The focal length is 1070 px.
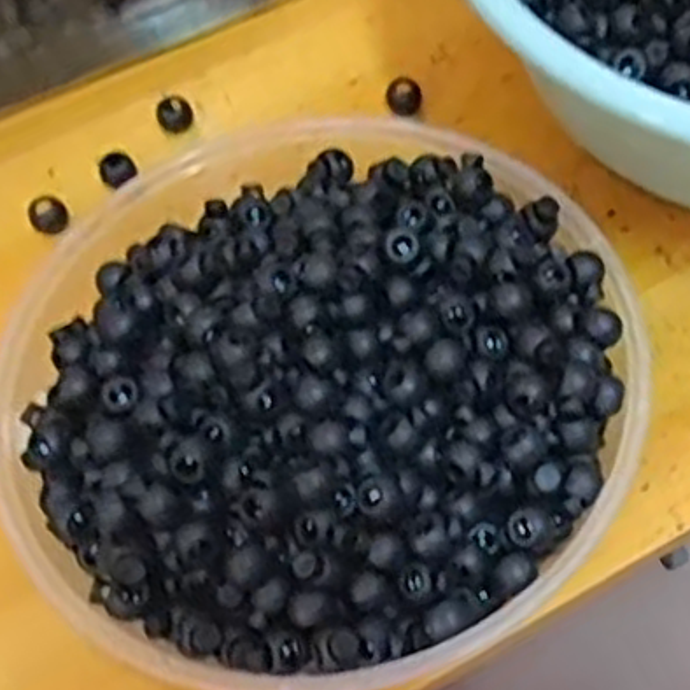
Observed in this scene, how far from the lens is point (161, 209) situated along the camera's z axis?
445 millimetres

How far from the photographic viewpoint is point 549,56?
1.218ft

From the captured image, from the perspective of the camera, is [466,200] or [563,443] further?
[466,200]

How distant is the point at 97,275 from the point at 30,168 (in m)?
0.099

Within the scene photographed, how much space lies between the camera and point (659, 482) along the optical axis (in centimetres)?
38.4

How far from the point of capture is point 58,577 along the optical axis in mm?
358

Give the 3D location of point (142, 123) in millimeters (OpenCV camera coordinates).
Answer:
(-88, -97, 512)

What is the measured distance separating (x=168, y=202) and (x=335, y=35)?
0.439ft

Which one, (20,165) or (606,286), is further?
(20,165)

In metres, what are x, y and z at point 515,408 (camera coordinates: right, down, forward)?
(0.058, 0.022, 0.362)

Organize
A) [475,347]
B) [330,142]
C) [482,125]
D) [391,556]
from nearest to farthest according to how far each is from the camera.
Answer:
[391,556], [475,347], [330,142], [482,125]

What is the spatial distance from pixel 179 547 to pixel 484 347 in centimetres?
12.6

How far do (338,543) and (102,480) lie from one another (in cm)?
8.2

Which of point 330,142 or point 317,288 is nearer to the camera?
point 317,288

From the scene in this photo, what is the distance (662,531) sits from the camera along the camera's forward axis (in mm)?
373

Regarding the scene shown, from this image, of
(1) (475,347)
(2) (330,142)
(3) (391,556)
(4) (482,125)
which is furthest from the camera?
(4) (482,125)

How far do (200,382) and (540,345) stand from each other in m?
0.116

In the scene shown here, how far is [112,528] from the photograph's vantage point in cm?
35.1

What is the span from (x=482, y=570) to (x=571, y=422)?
0.060 m

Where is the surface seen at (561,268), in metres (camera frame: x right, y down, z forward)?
(0.078, -0.027, 0.383)

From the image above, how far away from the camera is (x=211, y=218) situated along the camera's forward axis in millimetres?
442

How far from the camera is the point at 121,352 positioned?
40.1 cm

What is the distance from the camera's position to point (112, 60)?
51.7cm
